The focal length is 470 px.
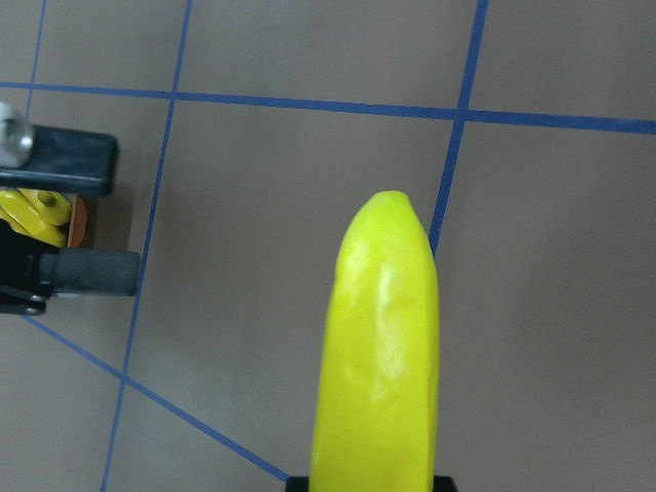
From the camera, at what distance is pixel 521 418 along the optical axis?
0.387m

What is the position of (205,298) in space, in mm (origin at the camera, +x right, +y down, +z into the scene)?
(-154, 68, 594)

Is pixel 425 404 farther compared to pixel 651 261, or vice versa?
pixel 651 261

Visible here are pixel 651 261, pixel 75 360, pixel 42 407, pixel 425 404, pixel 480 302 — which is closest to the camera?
pixel 425 404

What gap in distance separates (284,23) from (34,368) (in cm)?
71.0

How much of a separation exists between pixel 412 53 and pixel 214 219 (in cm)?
30.2

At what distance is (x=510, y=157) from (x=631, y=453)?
24.4 cm

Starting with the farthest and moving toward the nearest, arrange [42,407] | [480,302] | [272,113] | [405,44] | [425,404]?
[42,407] → [272,113] → [405,44] → [480,302] → [425,404]

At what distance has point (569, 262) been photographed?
373 millimetres

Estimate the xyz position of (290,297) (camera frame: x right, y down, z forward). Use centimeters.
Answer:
(-4.2, 5.9, 52.1)

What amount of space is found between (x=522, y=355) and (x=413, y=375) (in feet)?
0.917

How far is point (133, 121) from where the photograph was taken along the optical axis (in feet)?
2.250

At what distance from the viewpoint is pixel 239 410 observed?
1.825 ft

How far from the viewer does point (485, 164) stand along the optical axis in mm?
411

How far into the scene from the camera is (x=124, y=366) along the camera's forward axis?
0.678 meters

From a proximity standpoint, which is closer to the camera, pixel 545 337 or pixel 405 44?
pixel 545 337

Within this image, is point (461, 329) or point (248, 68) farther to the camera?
point (248, 68)

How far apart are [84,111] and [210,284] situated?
397mm

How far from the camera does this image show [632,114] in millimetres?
353

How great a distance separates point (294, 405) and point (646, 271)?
35.3 cm

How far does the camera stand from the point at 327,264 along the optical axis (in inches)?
19.51

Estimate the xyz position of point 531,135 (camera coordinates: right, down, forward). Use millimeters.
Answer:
(168, -90, 391)

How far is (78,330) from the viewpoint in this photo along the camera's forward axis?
2.447ft
